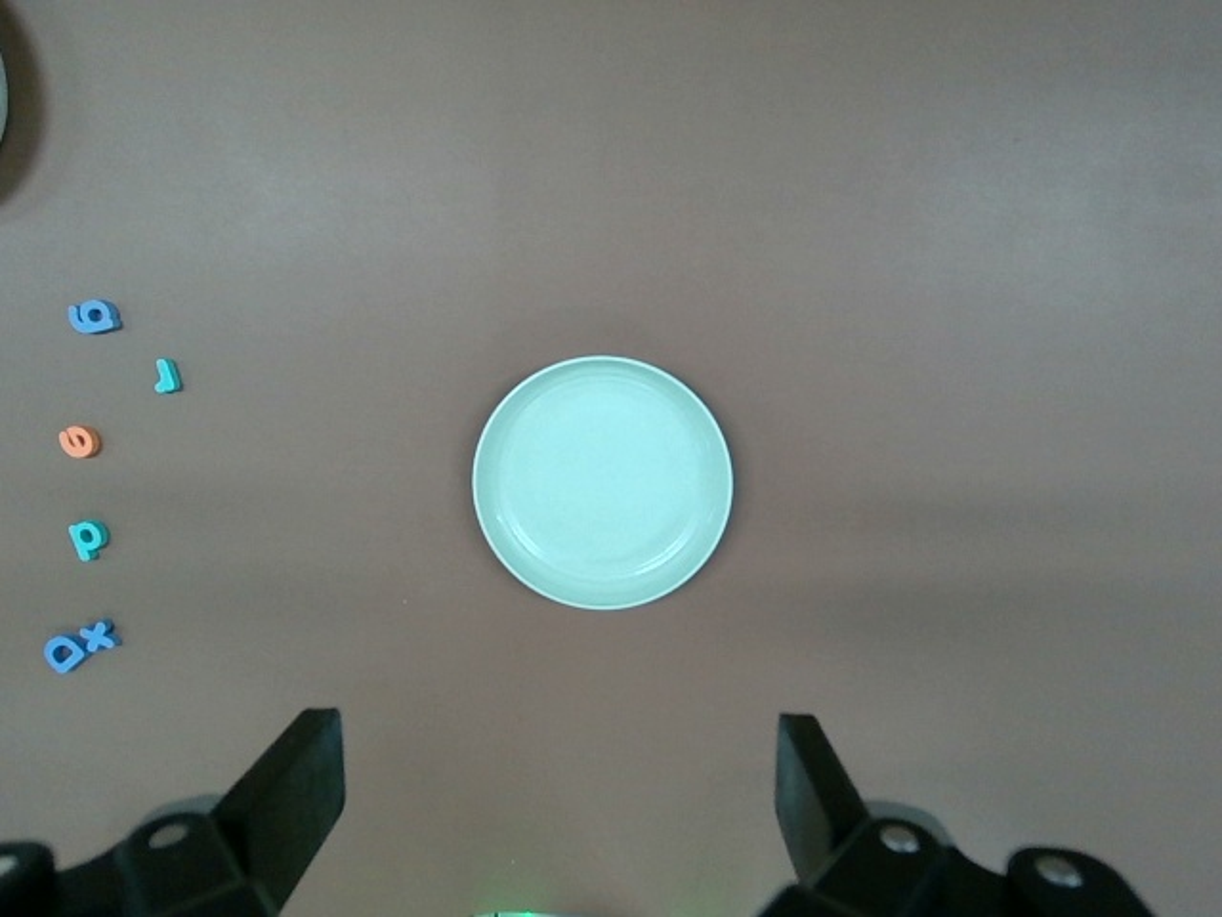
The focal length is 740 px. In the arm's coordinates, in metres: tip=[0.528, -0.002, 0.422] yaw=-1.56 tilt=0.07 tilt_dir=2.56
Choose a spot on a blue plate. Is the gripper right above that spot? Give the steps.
Blue plate: at (604, 476)
Where the gripper would land: (616, 446)
Error right in the image ≈ -0.009 m
Error up in the image ≈ -0.024 m
Image right, in the arm's axes = (cos(yaw), sin(yaw)) = (cos(-1.56), sin(-1.56)) = (0.011, -1.000)
Image up, in the arm's axes = (-sin(yaw), cos(yaw)) = (1.000, 0.011)
Move = error right · image right + error up · image up = -0.009 · (0.011, -1.000) + (-0.024) · (1.000, 0.011) = (-0.024, 0.009) m
Goal = tip + move = (0.528, -0.002) + (-0.024, 0.009) = (0.504, 0.007) m
Distance to move = √((-0.024)² + 0.009²) = 0.026 m
Lined up (within 0.02 m)? 0.026 ≥ 0.02, so no
